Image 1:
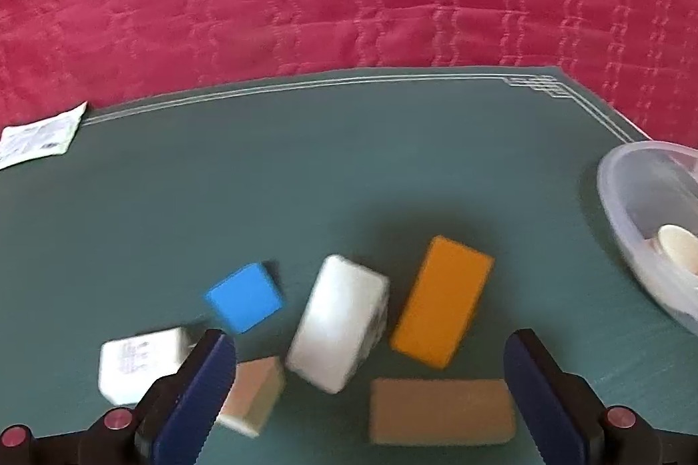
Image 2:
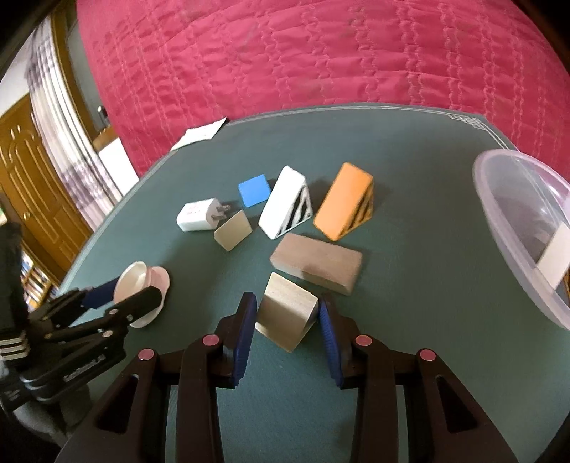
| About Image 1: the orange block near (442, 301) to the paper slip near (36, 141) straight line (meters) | 0.483 |
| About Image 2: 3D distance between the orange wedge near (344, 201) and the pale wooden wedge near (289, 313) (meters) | 0.094 |
